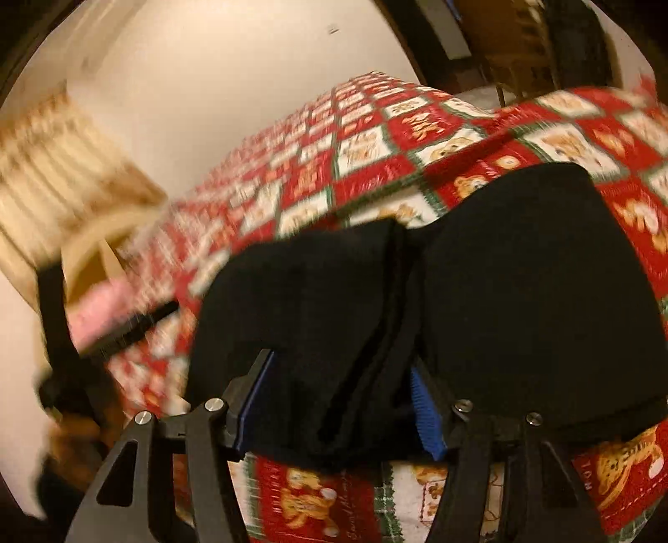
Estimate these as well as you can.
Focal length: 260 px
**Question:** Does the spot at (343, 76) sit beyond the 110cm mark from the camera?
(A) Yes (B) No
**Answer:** A

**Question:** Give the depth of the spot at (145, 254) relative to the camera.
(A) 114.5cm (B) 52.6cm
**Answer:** A

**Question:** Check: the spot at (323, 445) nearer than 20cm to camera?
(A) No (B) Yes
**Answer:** B

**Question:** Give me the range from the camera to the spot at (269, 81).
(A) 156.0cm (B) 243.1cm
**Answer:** A

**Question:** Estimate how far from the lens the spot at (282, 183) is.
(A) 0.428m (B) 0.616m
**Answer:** A

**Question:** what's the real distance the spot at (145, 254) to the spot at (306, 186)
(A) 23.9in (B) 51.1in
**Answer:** B

